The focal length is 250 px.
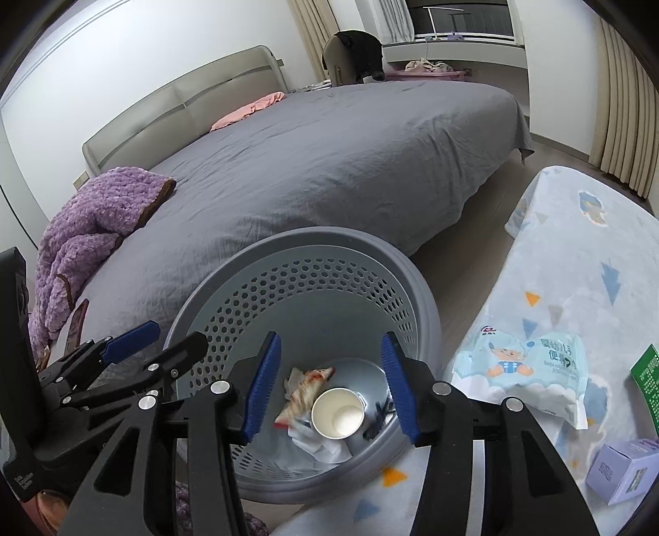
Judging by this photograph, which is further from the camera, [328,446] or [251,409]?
[328,446]

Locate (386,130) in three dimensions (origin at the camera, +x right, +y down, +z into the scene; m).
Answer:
(0.112, -0.303, 0.436)

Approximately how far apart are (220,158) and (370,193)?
541 millimetres

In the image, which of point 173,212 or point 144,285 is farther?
point 173,212

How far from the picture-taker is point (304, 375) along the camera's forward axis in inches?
15.85

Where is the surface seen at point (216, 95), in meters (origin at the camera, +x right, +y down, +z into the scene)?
(-0.965, -1.569, 1.557)

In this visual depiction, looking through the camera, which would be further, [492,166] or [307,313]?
[492,166]

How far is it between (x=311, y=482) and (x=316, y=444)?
0.819 ft

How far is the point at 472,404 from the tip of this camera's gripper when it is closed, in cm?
7.6

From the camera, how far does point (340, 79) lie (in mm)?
1506

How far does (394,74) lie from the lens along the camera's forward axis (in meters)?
1.670

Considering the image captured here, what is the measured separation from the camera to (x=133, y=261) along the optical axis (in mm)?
374

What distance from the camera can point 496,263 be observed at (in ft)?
2.392

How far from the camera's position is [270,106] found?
4.983 feet

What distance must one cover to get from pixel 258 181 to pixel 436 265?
0.622 m

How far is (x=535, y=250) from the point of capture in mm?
193

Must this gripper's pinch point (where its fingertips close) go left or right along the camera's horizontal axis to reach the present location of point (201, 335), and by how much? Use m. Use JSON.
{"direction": "left", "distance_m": 0.085}

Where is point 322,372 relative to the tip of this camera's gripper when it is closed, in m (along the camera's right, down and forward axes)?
(-0.015, 0.113, 0.271)

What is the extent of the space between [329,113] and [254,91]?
5.530ft

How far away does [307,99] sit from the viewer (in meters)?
1.180

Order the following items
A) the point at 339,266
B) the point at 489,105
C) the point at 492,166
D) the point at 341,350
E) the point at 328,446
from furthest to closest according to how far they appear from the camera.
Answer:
the point at 492,166 > the point at 489,105 > the point at 341,350 > the point at 328,446 > the point at 339,266

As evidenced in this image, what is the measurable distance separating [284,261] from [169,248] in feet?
0.683

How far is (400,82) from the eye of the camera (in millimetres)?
935

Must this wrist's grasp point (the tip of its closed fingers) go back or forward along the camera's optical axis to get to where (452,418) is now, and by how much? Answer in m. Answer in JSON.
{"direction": "back", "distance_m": 0.068}

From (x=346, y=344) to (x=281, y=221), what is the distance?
21.5 cm

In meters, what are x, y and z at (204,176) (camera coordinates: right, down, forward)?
(-0.337, -0.279, 0.575)

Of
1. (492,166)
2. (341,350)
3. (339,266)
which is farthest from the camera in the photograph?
(492,166)
